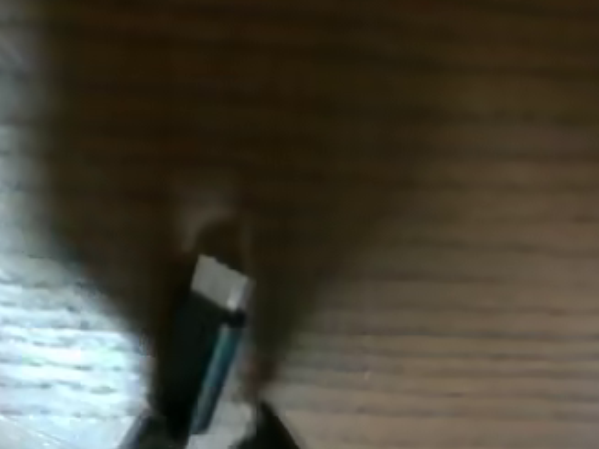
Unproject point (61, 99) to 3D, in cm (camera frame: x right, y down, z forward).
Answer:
(-3.1, -1.7, 7.5)

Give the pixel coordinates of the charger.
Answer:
(215, 349)

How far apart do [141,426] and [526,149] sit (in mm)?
77

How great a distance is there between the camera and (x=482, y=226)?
99 millimetres

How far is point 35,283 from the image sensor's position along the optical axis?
8.5 cm

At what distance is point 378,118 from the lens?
8.6 centimetres

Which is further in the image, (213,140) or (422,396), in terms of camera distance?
(422,396)

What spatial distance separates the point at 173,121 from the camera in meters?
0.08

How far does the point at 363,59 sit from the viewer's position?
0.08 m

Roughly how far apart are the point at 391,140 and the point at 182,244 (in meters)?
0.03

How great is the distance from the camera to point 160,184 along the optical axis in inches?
3.27

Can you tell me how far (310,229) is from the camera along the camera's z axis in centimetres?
9.2

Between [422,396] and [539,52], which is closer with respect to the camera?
[539,52]

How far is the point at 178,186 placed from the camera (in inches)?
3.30

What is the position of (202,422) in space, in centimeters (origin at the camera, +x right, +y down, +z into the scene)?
(-1.6, 3.3, 9.6)

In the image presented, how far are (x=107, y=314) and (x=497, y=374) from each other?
0.07 m

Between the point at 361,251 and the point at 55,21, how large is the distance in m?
0.06

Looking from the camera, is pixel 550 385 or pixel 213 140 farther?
pixel 550 385
